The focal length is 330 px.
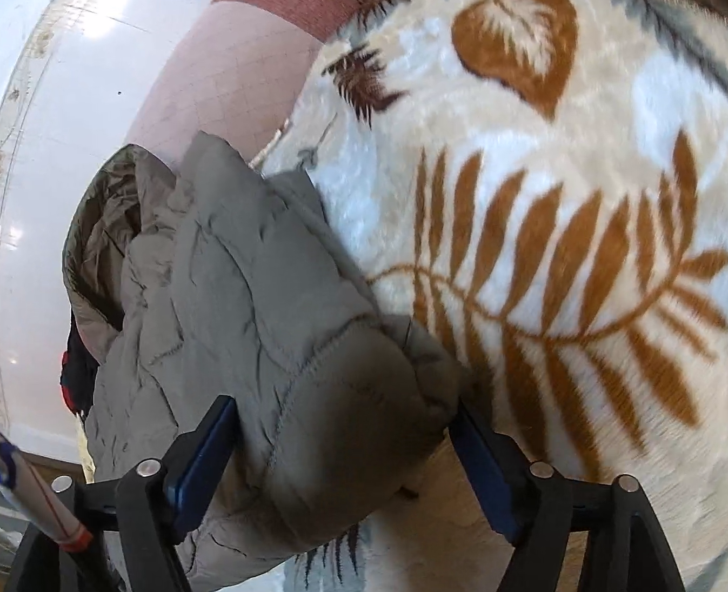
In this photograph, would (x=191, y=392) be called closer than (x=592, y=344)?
No

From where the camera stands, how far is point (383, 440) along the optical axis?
0.097m

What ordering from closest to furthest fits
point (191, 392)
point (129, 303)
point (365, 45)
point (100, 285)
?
point (191, 392), point (129, 303), point (365, 45), point (100, 285)

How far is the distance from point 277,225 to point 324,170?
0.427 ft

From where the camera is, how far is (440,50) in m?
0.188

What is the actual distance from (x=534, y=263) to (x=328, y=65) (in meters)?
0.328

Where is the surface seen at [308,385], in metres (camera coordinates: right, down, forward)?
(-0.017, 0.027, 0.097)

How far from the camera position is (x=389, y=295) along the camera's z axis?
16.7 cm

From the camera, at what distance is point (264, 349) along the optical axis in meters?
0.113

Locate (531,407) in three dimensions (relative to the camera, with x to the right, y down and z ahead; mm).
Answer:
(60, 39, 102)

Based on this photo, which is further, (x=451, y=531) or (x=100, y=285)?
(x=100, y=285)

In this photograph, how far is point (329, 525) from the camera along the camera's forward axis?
0.318 ft

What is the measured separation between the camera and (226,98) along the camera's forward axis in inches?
14.04

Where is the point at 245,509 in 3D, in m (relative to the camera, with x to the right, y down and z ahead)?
(-0.045, 0.082, 0.102)

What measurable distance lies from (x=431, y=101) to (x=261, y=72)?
33.1 centimetres

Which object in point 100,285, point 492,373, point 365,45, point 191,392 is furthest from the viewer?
point 100,285

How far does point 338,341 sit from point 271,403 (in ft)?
0.108

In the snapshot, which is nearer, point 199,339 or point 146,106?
point 199,339

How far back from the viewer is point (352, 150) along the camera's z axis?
220 millimetres

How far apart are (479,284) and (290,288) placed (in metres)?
0.074

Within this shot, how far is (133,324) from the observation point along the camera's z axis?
211mm

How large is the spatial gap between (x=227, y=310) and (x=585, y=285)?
5.44 inches

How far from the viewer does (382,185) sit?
0.599 ft
